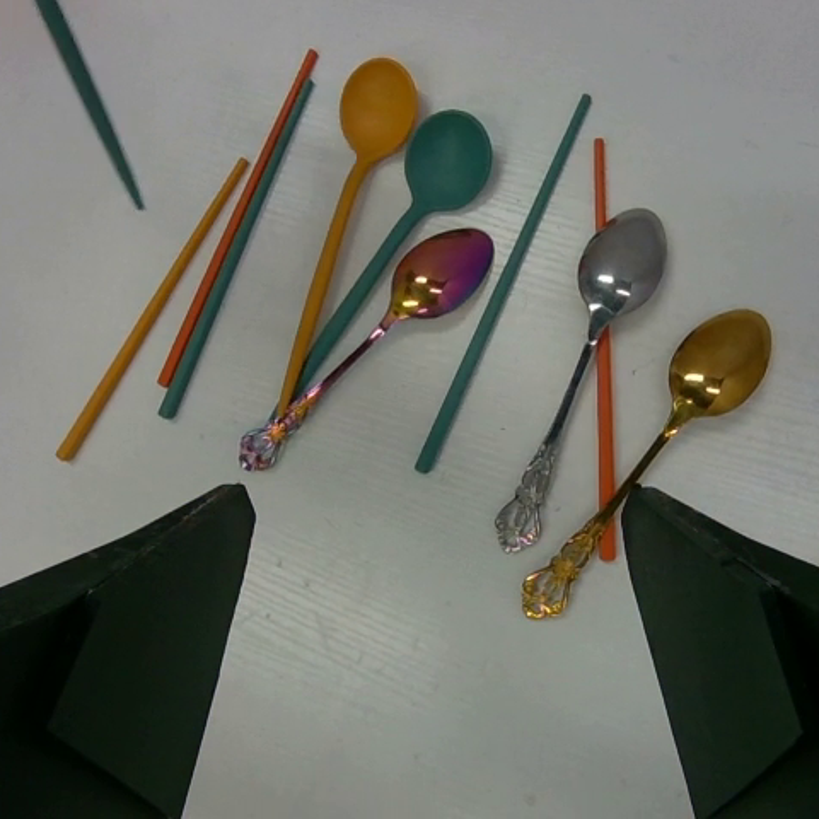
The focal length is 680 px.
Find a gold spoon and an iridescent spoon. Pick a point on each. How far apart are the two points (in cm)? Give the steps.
Gold spoon: at (720, 362), depth ≈ 27.3 cm
Iridescent spoon: at (444, 268), depth ≈ 30.5 cm
Difference across the image ≈ 12.1 cm
Depth difference = 30.5 − 27.3 = 3.2 cm
Straight-line distance = √(difference across the image² + depth difference²) = √(12.1² + 3.2²) = 12.5 cm
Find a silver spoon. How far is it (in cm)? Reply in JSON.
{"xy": [621, 263], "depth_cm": 28.5}
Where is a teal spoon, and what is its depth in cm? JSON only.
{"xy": [447, 161], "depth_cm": 30.4}
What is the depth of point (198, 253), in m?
0.350
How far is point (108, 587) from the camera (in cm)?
8.8
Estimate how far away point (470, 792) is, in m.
0.304
